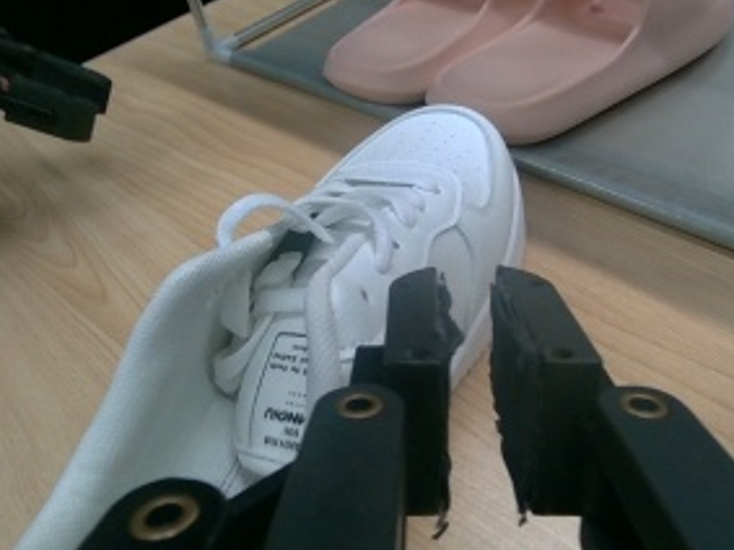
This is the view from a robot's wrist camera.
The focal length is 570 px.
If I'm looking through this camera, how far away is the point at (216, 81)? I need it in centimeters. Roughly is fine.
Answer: 46
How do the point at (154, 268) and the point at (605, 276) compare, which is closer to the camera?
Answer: point at (605, 276)
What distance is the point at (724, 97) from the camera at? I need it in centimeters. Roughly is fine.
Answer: 32
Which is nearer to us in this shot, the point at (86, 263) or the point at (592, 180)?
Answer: point at (592, 180)
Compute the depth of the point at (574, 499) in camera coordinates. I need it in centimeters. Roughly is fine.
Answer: 8
